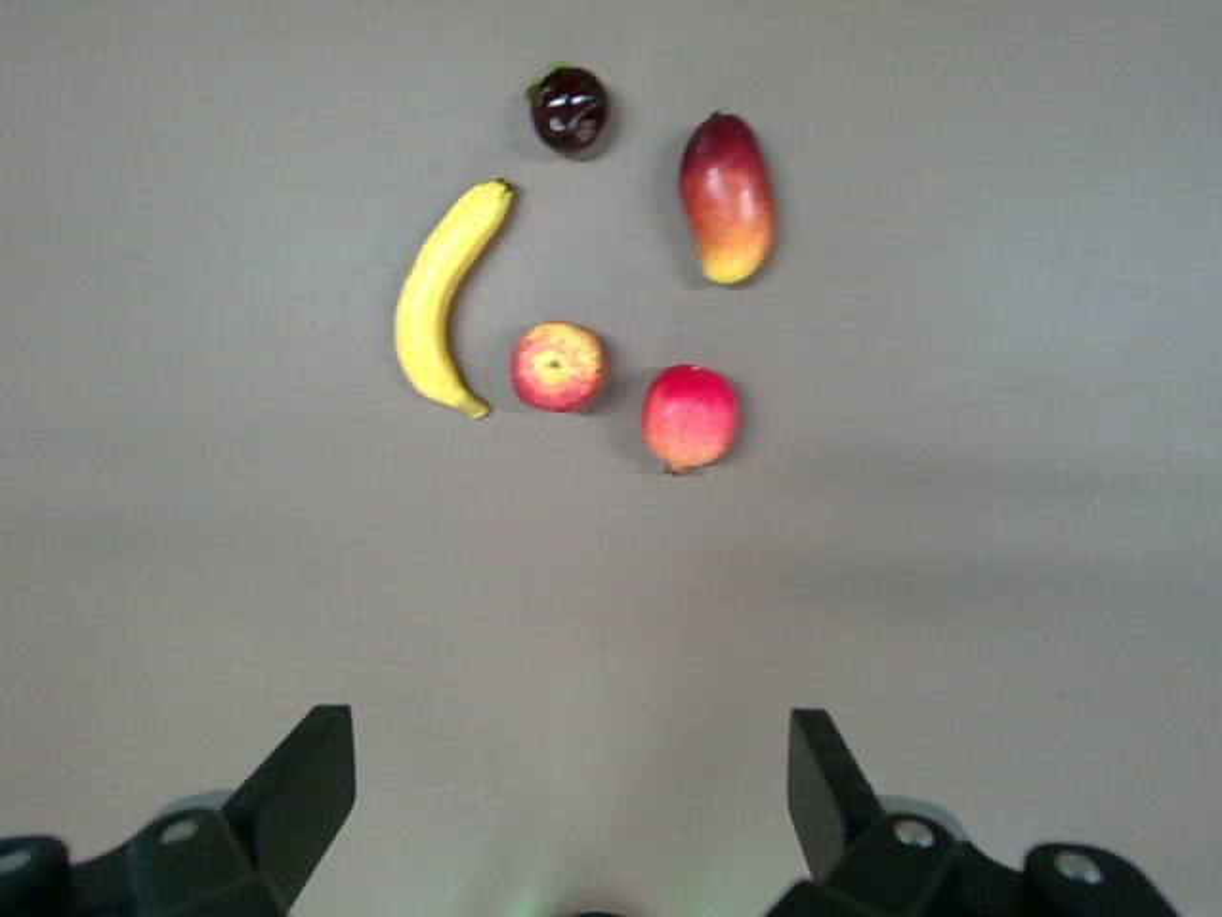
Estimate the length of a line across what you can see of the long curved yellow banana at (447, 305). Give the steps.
True size ≈ 16.3 cm
Edges: (437, 402), (459, 199)
Size in pixels = √((459 − 437)² + (402 − 199)²) = 204 px
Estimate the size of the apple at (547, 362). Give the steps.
True size ≈ 7.1 cm
Edges: (512, 351), (601, 381)
Size in pixels = √((601 − 512)² + (381 − 351)²) = 94 px
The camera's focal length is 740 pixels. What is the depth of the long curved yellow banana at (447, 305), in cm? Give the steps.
Depth = focal length × true size / size in pixels = 740 × 16.3 / 204 = 59.1 cm
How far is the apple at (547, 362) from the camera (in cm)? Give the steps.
Depth = focal length × true size / size in pixels = 740 × 7.1 / 94 = 55.9 cm
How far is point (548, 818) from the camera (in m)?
0.694
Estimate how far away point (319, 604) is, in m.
0.681
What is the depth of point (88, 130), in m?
0.630
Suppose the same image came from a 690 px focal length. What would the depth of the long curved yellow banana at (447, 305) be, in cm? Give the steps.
Depth = focal length × true size / size in pixels = 690 × 16.3 / 204 = 55.1 cm
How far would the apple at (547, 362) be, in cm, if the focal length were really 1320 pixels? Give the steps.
Depth = focal length × true size / size in pixels = 1320 × 7.1 / 94 = 99.7 cm
